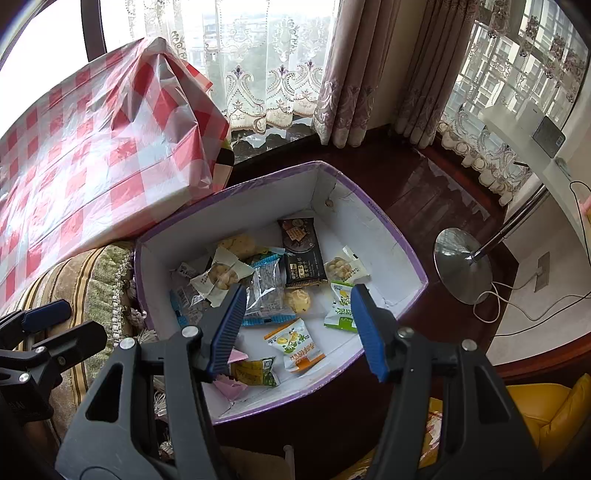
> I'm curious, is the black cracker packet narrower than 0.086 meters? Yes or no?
yes
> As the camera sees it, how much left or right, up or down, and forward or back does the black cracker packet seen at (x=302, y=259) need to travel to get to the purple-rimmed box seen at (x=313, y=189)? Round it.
right: 0.02 meters; up: 0.12 meters; forward: 0.03 meters
